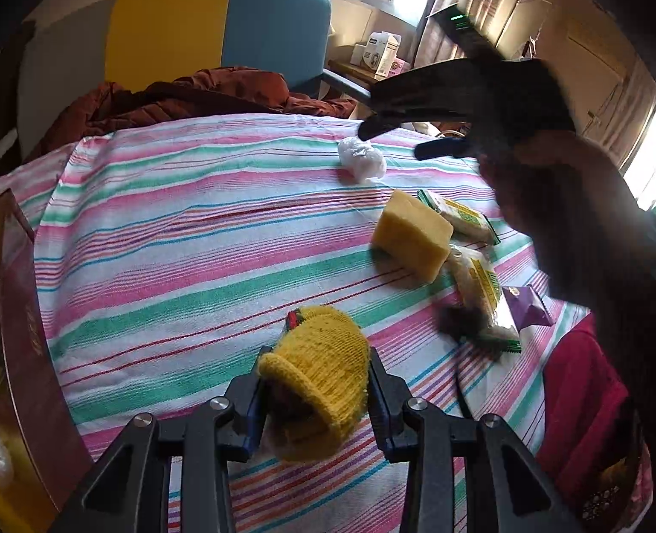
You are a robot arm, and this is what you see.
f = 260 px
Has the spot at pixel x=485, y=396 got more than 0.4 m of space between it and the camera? No
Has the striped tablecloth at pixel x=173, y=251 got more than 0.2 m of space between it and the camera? No
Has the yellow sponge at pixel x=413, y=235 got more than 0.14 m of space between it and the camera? Yes
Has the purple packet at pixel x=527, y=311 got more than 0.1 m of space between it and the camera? Yes
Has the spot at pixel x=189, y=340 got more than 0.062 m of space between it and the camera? Yes
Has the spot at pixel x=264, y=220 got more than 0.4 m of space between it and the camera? No
